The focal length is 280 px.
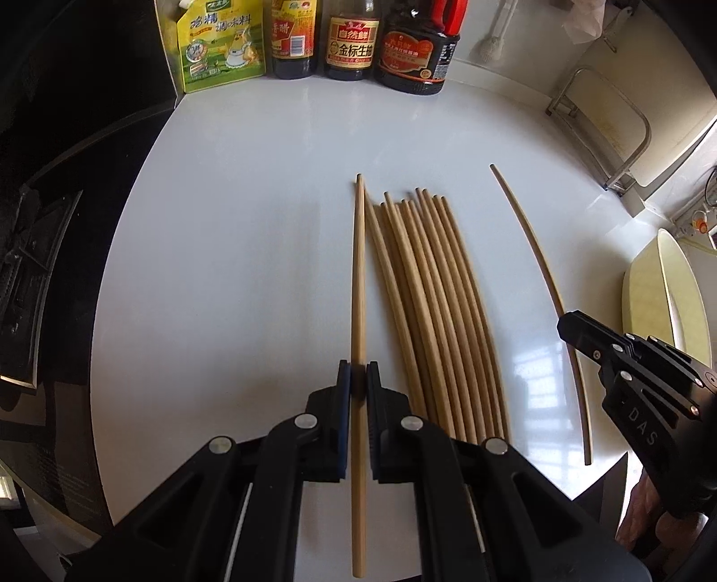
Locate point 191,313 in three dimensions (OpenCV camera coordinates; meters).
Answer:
(-0.109, 0.008, 0.157)

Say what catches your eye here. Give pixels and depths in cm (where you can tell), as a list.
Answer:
- green seasoning pouch [220,45]
- white counter [233,278]: 16.9 cm

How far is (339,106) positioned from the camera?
25.4 cm

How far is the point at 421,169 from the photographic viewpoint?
0.743 ft

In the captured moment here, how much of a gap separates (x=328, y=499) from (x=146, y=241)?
0.23 meters

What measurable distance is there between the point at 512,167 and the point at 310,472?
338 mm

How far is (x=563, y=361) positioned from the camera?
0.18 metres

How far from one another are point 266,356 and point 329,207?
0.383 feet

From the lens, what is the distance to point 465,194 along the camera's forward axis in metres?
0.22

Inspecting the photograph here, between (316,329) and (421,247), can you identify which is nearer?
(316,329)

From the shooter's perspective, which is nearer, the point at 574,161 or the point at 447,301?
the point at 447,301

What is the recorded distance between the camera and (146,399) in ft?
0.43

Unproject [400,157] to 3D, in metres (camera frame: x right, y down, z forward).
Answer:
(0.040, -0.133, 0.229)

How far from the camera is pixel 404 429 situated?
0.235 feet

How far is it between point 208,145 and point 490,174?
291 millimetres

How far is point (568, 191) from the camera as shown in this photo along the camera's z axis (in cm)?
26.4

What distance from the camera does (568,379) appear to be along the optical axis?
0.17m

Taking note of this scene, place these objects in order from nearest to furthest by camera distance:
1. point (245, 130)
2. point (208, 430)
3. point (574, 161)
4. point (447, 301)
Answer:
1. point (208, 430)
2. point (447, 301)
3. point (245, 130)
4. point (574, 161)
